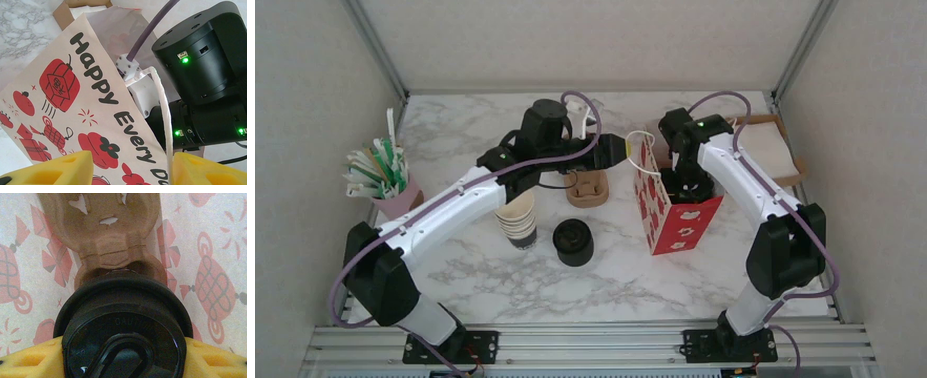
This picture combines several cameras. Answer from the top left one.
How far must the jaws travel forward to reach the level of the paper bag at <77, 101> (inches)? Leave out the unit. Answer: 3.3
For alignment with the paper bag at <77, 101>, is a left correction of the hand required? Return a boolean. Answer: true
